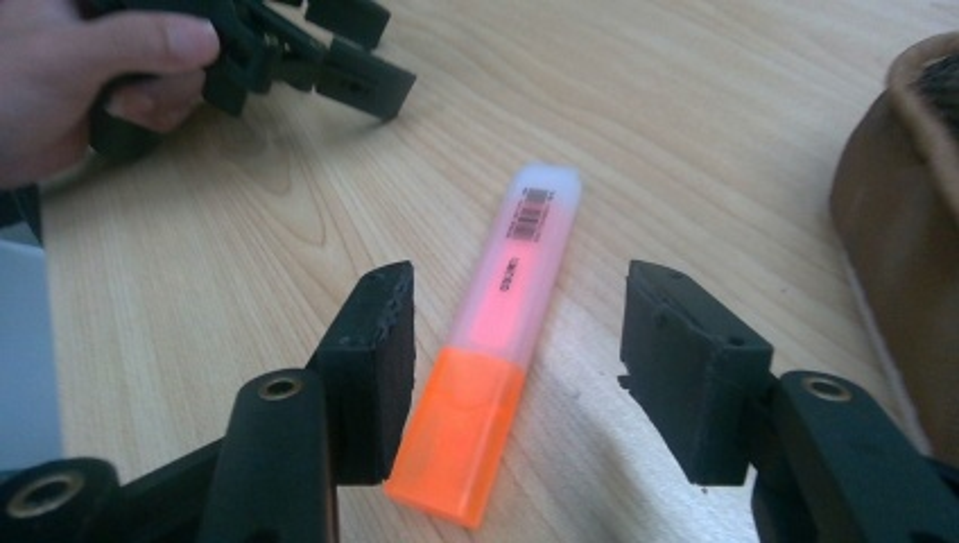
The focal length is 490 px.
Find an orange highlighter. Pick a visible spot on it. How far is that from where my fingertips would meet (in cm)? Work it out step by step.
Where the fingertips would meet: at (517, 299), depth ≈ 11.2 cm
Orange highlighter: at (498, 338), depth ≈ 13.9 cm
Ahead = object depth - fingertip depth = 13.9 - 11.2 = 2.7 cm
Right of the fingertips ≈ -0.3 cm
Down from the fingertips ≈ 1.2 cm
Straight-line distance = √(ahead² + right² + down²) = √(2.7² + (-0.3)² + 1.2²) = 3.0 cm
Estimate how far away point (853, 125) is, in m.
0.186
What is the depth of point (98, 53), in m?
0.173
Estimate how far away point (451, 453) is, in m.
0.122
